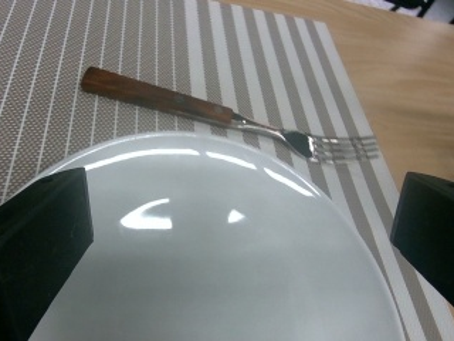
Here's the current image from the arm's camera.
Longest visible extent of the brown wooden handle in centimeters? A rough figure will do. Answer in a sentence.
End to end, the brown wooden handle spans about 10cm.
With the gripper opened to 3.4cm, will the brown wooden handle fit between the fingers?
yes
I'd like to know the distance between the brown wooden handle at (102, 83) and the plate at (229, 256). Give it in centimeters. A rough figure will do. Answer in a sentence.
Going straight from the brown wooden handle at (102, 83) to the plate at (229, 256) covers 13cm.
